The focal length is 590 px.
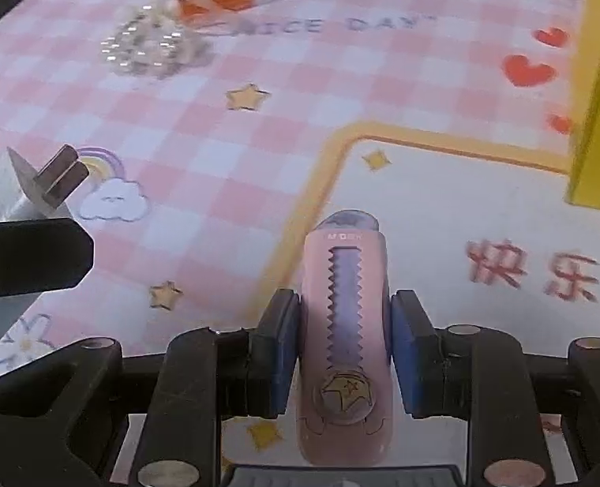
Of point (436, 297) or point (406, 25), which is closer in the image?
point (436, 297)

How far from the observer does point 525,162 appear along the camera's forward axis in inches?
11.88

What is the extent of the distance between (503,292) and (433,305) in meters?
0.033

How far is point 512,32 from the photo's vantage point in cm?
37.3

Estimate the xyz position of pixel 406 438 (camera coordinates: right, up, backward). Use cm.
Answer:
(4.1, -7.8, -22.3)

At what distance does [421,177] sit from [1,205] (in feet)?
0.705

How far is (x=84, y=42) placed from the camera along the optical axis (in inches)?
17.02

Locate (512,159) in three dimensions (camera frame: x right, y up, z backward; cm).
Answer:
(11.5, 4.4, -30.4)

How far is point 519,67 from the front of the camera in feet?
1.147

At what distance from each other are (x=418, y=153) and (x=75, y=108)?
9.18 inches

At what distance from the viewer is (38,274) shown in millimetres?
140

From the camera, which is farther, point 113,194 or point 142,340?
point 113,194

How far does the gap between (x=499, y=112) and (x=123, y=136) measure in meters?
0.230

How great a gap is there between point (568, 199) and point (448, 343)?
21.3 cm

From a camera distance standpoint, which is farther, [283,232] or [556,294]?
[283,232]

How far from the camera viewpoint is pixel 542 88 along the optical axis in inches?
13.17

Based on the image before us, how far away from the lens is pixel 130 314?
0.906 feet

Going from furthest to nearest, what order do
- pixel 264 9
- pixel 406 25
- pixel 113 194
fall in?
pixel 264 9 → pixel 406 25 → pixel 113 194

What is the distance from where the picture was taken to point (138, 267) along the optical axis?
293 millimetres

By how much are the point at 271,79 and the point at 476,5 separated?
168 mm

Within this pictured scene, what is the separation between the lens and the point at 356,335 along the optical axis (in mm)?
136

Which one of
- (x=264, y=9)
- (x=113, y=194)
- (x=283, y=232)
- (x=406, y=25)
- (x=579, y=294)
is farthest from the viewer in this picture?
(x=264, y=9)

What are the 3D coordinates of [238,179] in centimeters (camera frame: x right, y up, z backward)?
(-3.4, 3.5, -32.0)
